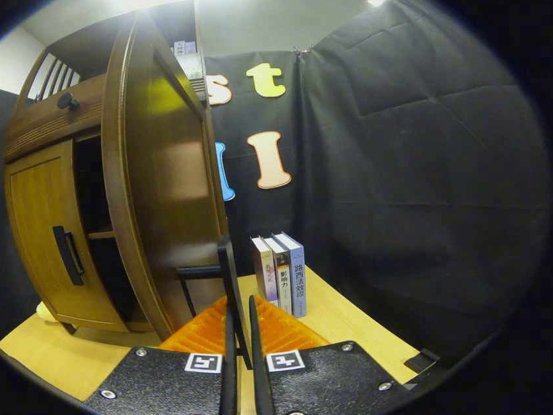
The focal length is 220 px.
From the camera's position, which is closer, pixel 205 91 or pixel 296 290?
pixel 205 91

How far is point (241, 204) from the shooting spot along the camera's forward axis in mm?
1082

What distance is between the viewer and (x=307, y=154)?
1116mm

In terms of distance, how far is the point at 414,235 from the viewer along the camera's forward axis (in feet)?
1.917

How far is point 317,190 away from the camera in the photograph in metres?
1.071

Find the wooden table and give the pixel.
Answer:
(361, 329)

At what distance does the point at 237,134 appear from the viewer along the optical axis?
3.449 feet

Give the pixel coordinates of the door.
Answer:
[158,179]

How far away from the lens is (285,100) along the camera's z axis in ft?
3.563

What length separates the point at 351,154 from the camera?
2.740 ft

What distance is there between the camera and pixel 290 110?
1096mm

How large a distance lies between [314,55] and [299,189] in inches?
35.92

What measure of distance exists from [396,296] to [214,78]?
1502 millimetres

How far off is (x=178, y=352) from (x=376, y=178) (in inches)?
32.07

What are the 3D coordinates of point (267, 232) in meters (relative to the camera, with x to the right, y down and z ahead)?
(-0.044, 0.155, 1.128)

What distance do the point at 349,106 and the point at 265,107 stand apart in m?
0.496

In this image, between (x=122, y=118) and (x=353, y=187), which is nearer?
(x=122, y=118)

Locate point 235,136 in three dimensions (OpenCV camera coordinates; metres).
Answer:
(-0.210, -0.433, 1.049)

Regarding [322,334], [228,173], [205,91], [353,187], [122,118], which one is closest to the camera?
[122,118]
